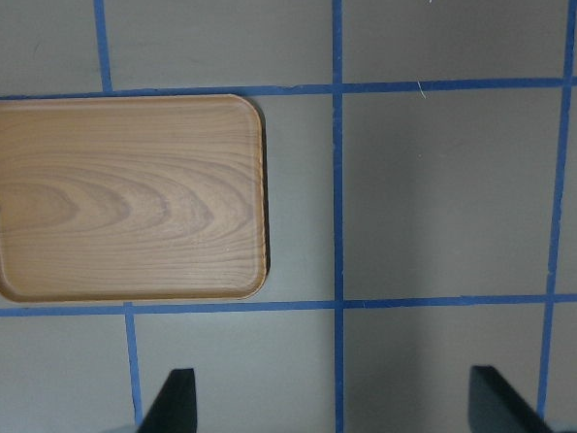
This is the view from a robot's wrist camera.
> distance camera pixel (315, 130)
47.9 cm
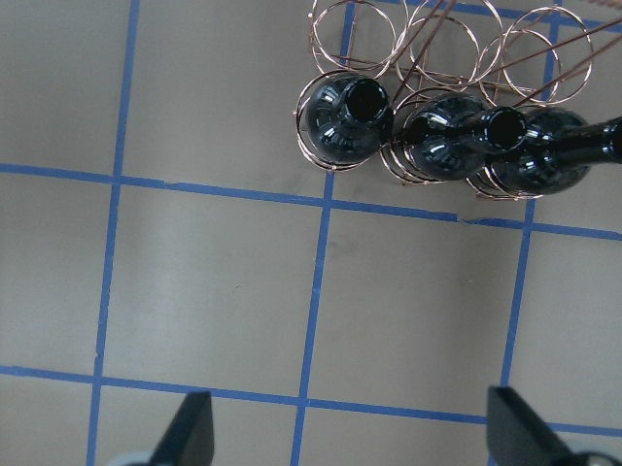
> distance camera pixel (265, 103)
51.4 cm
